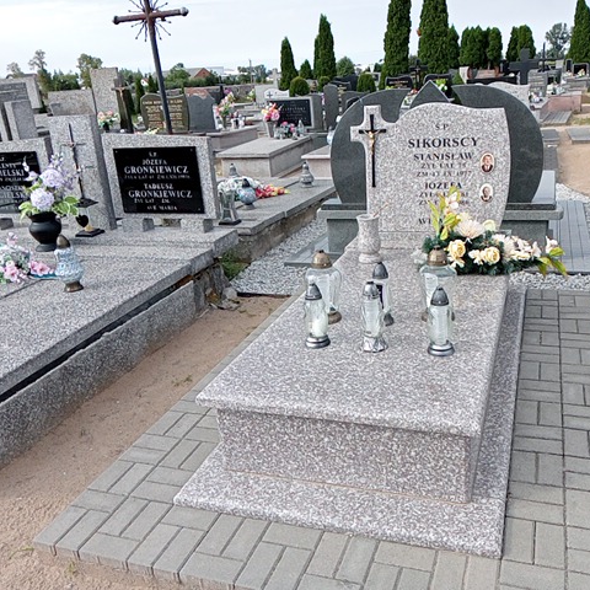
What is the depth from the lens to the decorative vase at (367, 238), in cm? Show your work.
Edge pixels: (368, 213), (369, 263)
Actual span across the view ~ 29.6 cm
Span in pixels = sqrt((369 - 368)**2 + (263 - 213)**2) = 50 px
Focal length ~ 640 px
Distance = focal length * actual span / span in pixels = 640 * 29.6 / 50 = 378.9 cm
